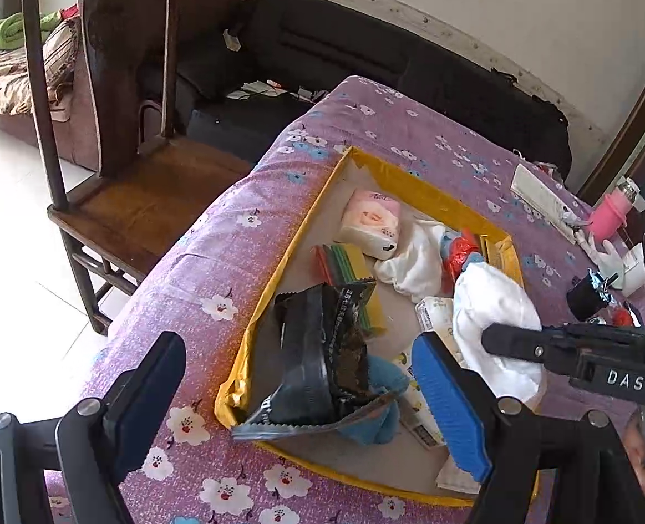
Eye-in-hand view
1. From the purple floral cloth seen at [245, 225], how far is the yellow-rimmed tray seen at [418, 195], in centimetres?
~21.1 cm
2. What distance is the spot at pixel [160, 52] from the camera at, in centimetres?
~104.4 cm
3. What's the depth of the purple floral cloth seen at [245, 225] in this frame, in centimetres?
~28.8 cm
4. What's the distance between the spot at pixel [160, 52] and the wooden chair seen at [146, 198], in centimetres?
~83.8 cm
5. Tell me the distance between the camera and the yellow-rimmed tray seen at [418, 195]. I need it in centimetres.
~38.7 cm
